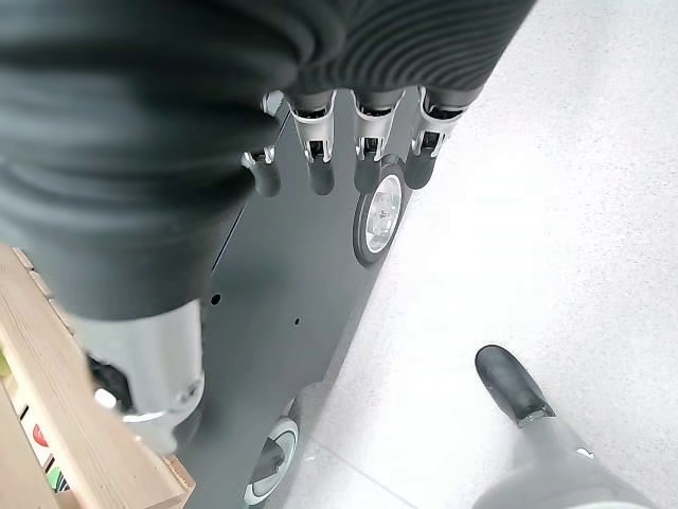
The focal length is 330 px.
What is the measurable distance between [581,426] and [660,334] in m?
0.176

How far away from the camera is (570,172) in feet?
1.879

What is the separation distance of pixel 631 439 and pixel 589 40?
67.9 centimetres

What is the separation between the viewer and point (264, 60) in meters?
0.053

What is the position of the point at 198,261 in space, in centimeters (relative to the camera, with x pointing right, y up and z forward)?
(-2.3, 0.2, 6.3)

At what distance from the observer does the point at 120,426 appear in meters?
0.228

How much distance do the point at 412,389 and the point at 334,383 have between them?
0.143m

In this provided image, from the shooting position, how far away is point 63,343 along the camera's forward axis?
10.08 inches

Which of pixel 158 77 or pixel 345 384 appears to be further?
pixel 345 384

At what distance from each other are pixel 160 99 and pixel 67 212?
0.073ft

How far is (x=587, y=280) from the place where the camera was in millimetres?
528

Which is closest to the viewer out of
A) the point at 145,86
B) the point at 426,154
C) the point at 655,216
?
the point at 145,86

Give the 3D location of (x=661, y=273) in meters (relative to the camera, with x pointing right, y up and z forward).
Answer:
(0.506, -0.002, 0.496)

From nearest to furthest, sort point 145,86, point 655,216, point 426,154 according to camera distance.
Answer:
point 145,86, point 426,154, point 655,216

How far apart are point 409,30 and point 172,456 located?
0.869 feet

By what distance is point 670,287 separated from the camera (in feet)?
1.603

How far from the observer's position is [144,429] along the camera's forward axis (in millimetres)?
85

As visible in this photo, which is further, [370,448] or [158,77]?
[370,448]

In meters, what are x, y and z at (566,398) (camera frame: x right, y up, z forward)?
(0.364, -0.189, 0.501)

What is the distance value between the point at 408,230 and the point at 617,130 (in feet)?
1.236

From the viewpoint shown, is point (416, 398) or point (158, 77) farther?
point (416, 398)

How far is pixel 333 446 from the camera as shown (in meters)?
0.604

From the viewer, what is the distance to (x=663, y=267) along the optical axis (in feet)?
1.629
